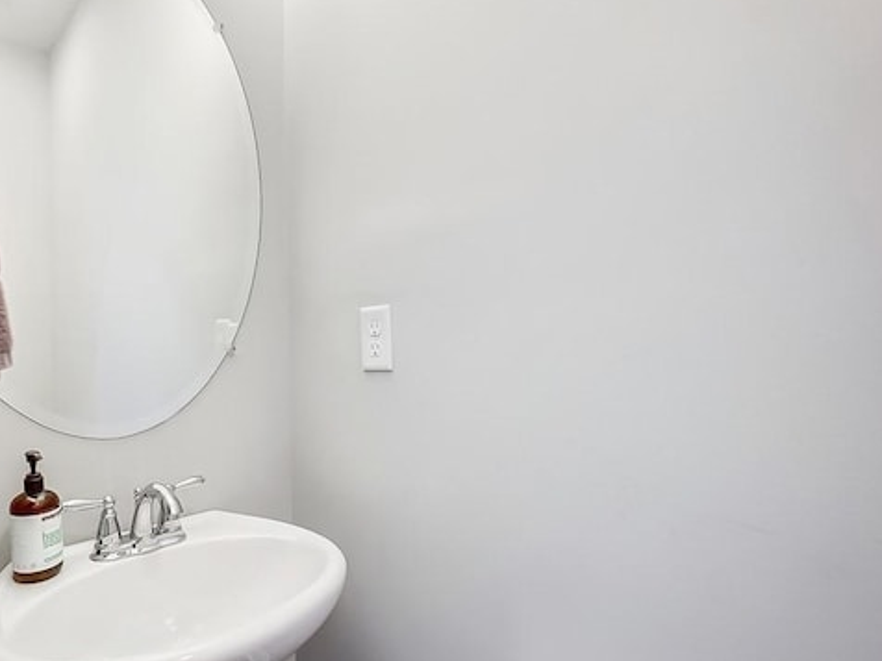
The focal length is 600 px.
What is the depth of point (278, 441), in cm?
135.3
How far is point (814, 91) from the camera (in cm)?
74.6
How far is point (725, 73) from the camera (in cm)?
79.5
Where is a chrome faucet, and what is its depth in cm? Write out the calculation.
Pixel: (147, 504)
Edges: (93, 543), (202, 482)
Size in pixels = sqrt((202 - 93)^2 + (543 - 482)^2) = 125 px
Real size: about 21.4 cm
Depth = focal length * real size / size in pixels = 600 * 21.4 / 125 = 102.7 cm
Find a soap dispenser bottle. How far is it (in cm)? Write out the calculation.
Pixel: (36, 528)
Edges: (34, 450), (37, 580)
Size in pixels = sqrt((37 - 34)^2 + (580 - 450)^2) = 130 px
Real size: about 19.3 cm
Depth = focal length * real size / size in pixels = 600 * 19.3 / 130 = 89.1 cm
